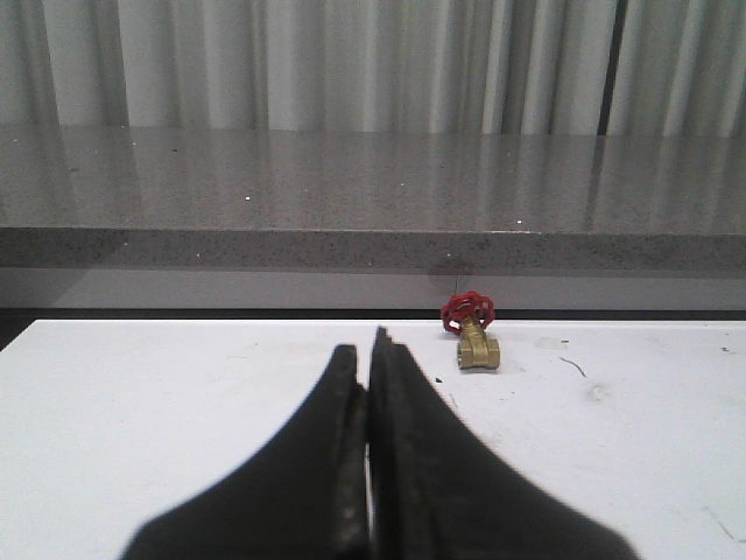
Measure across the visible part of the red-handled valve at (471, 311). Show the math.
Real span ≈ 5.0 cm
Edges: (441, 317), (493, 307)
Apparent span = sqrt((493 - 441)^2 + (317 - 307)^2) = 53 px
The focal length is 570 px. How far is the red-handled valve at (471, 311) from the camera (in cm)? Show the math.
Depth = focal length * real span / apparent span = 570 * 5.0 / 53 = 53.8 cm
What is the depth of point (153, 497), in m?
0.352
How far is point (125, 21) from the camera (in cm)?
102.4
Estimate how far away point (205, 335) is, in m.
0.545
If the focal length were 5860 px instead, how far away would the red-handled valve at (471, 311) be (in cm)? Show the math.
Depth = focal length * real span / apparent span = 5860 * 5.0 / 53 = 552.8 cm
